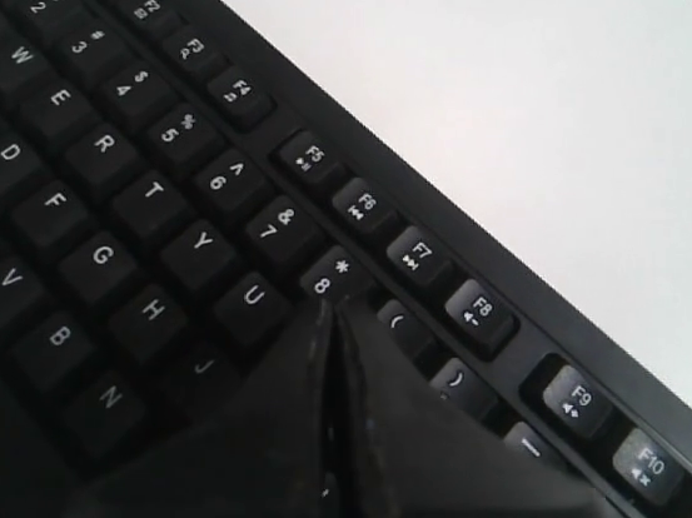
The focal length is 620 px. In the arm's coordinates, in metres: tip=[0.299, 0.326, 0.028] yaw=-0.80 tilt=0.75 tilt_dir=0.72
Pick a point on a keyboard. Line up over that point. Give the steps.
Keyboard: pixel (145, 187)
Where the gripper would land: (325, 386)
Offset right in the image ≈ -0.046 m
Offset up in the image ≈ 0.047 m
Image right, in the arm's axes = (cos(yaw), sin(yaw)) = (cos(-0.80), sin(-0.80)) = (0.697, -0.717)
Image up, in the arm's axes = (-sin(yaw), cos(yaw)) = (0.717, 0.697)
Move = offset right × image right + offset up × image up = -0.046 × (0.697, -0.717) + 0.047 × (0.717, 0.697) = (0.002, 0.066) m
New position = tip + move = (0.299, 0.326) + (0.002, 0.066) = (0.301, 0.392) m
Distance to move = √(0.002² + 0.066²) = 0.066 m
Already lined up (within 0.02 m)? 0.066 ≥ 0.02, so no
